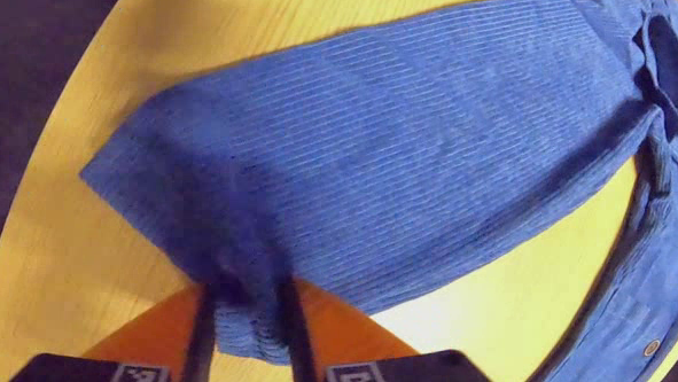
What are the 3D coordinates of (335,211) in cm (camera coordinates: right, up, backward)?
(-0.1, -1.2, -18.0)

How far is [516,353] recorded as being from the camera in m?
0.23

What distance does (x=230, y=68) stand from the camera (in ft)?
0.58

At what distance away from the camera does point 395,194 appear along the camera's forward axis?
18.5cm

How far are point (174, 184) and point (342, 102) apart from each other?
0.10 metres

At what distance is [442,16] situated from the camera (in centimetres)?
20.6

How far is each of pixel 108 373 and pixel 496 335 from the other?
234mm

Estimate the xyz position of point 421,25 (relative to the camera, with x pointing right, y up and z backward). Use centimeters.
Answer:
(5.5, 10.9, -19.8)

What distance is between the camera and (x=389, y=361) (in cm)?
8.9

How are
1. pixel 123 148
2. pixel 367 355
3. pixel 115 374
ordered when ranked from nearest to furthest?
pixel 115 374 → pixel 367 355 → pixel 123 148

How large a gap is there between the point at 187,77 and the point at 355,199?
4.53 inches

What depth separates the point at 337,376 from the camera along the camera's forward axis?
8.1 centimetres

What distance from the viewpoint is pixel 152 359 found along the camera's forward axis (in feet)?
0.28

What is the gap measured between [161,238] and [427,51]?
0.603 feet

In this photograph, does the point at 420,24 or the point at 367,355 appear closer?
the point at 367,355

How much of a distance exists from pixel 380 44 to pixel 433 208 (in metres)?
0.10

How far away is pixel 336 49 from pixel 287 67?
0.095ft

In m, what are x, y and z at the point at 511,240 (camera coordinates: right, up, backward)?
(0.104, -0.034, -0.200)

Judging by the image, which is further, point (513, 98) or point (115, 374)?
point (513, 98)

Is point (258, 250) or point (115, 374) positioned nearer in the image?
point (115, 374)

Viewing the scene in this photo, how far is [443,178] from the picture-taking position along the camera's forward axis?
19.4 centimetres

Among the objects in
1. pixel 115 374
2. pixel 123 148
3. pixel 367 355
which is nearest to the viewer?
pixel 115 374

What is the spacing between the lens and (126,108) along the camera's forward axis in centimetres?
17.0
